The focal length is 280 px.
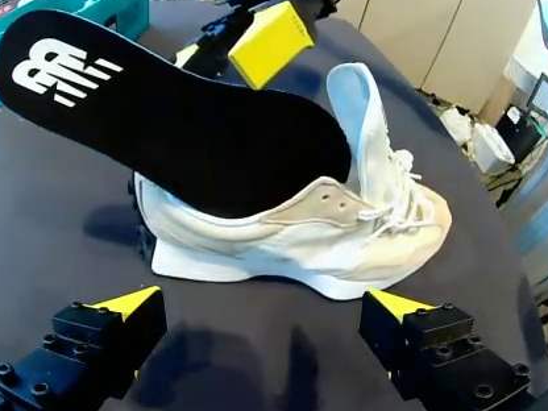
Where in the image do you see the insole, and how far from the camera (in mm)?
(175, 120), 116 mm

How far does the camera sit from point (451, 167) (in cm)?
39.2

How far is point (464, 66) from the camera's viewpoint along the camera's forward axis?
6.439 feet

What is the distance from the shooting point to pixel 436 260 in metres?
0.275

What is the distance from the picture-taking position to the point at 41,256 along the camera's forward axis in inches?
7.54

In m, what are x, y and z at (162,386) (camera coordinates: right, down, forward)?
(-0.079, 0.135, 0.161)

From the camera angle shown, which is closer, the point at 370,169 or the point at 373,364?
the point at 370,169

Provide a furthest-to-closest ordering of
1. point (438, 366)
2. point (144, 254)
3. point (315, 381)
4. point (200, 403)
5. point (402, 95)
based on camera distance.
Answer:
point (402, 95) → point (144, 254) → point (315, 381) → point (200, 403) → point (438, 366)

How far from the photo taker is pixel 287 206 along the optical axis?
160 mm

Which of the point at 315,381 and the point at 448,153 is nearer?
the point at 315,381

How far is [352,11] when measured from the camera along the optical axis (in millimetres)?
1680

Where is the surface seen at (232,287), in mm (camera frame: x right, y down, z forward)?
(-34, 68, 221)

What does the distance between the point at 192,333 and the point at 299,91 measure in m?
0.386

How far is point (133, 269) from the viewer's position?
0.694ft

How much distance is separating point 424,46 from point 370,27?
550 millimetres

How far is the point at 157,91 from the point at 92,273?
0.179 m

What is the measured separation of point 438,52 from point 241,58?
104.18 inches

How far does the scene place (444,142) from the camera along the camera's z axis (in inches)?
17.17
